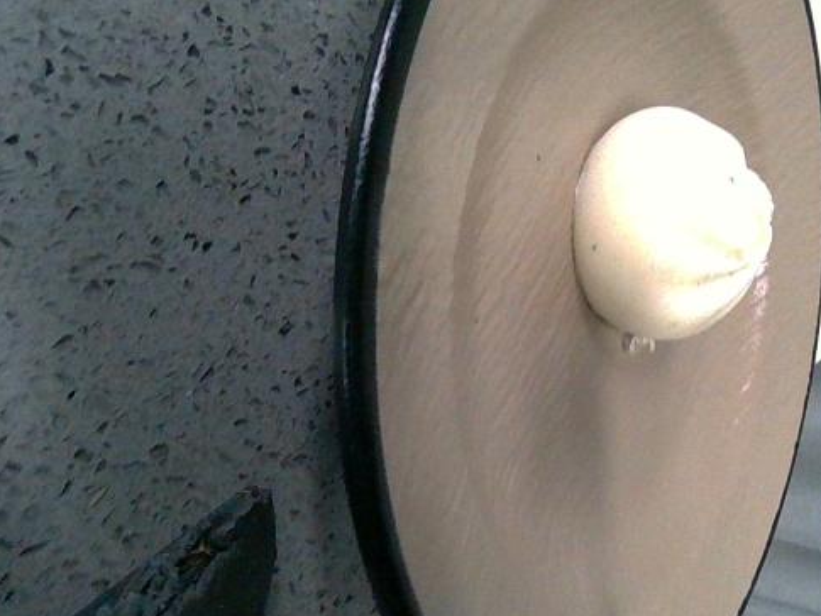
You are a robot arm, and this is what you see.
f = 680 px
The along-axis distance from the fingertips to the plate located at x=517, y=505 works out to 4 centimetres.
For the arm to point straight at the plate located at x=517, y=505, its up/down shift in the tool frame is 3 centimetres down.
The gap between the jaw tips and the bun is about 8 centimetres.
